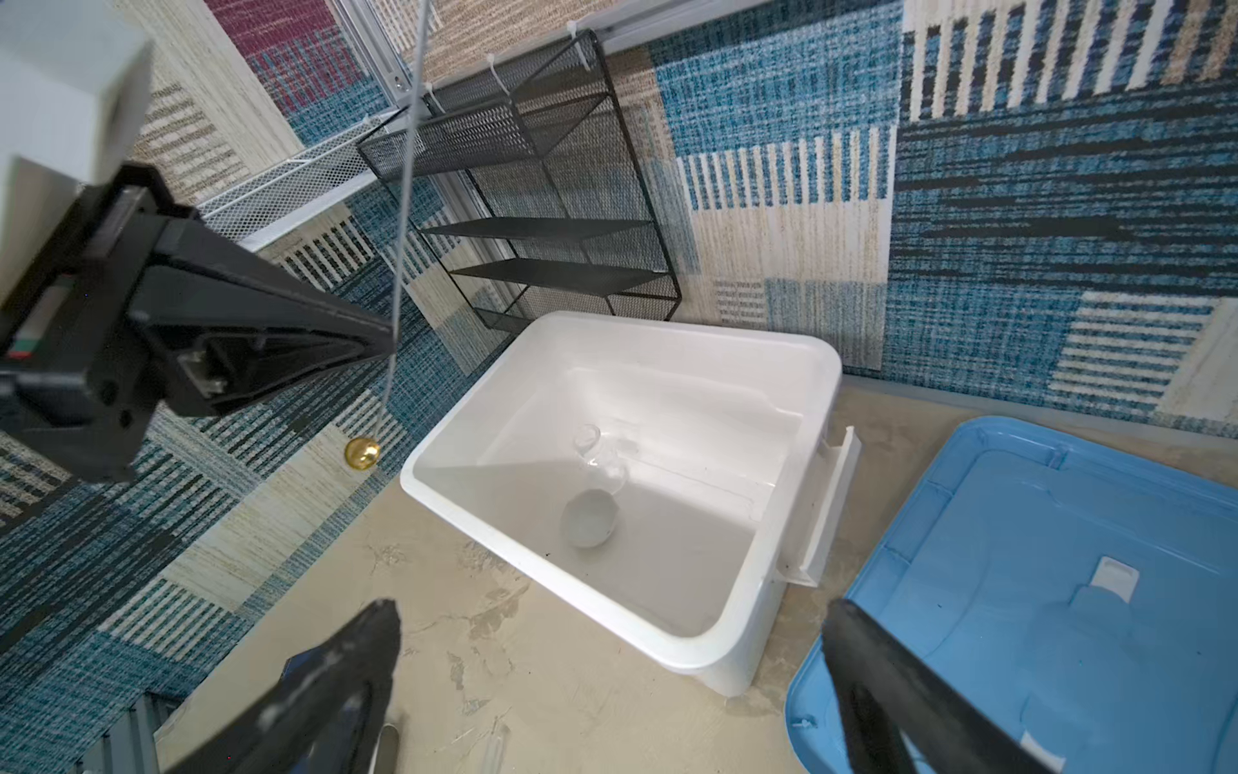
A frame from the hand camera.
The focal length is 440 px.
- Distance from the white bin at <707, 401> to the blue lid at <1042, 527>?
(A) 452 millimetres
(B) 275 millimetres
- B
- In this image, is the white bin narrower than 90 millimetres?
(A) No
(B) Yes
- A
